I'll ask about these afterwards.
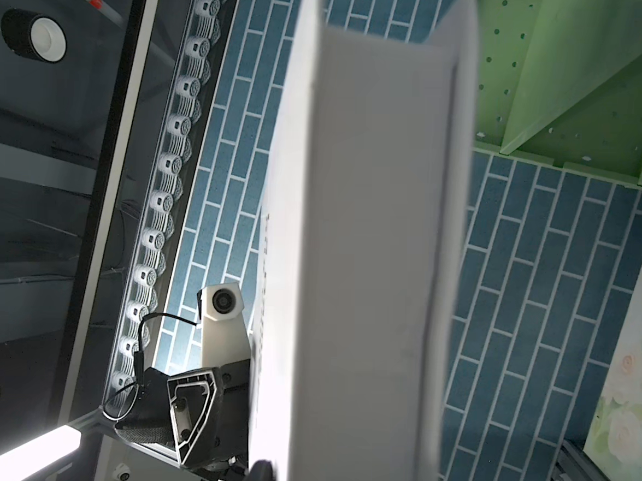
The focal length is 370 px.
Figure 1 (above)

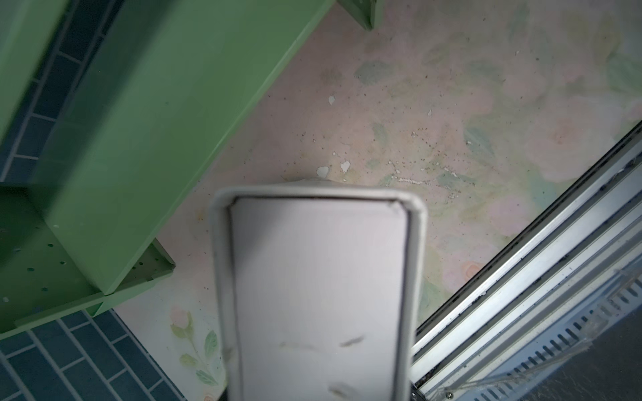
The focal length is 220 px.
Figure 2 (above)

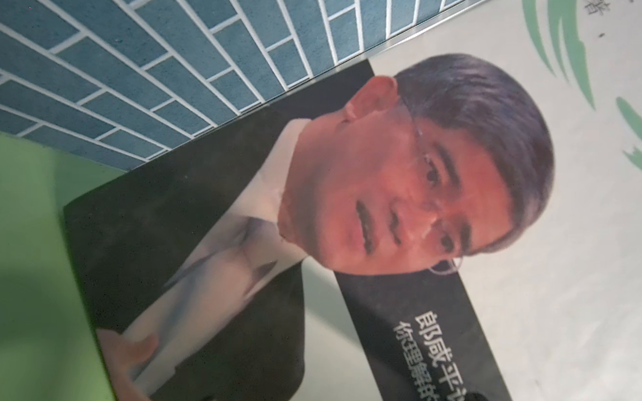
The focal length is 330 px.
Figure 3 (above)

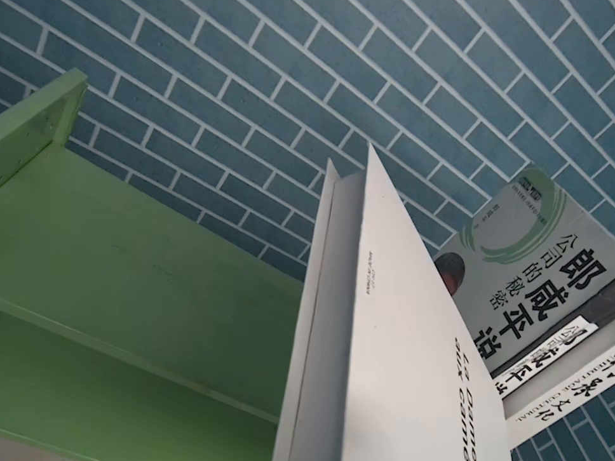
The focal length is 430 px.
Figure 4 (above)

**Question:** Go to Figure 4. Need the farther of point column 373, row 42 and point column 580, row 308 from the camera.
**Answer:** point column 373, row 42

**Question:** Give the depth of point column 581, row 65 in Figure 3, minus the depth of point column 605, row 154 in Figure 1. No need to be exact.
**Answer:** -318 mm

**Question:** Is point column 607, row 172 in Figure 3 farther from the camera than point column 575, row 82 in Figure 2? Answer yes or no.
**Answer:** no

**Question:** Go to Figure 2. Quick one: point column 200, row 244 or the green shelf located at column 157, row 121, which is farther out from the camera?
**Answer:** point column 200, row 244

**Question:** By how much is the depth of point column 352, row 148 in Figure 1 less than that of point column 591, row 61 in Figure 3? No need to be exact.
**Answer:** 42 mm

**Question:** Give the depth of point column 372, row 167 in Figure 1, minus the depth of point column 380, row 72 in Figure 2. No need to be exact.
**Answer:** -254 mm

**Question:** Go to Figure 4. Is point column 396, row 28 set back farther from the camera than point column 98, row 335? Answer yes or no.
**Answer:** yes

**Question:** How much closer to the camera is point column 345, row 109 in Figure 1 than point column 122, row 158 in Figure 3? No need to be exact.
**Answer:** 429 mm

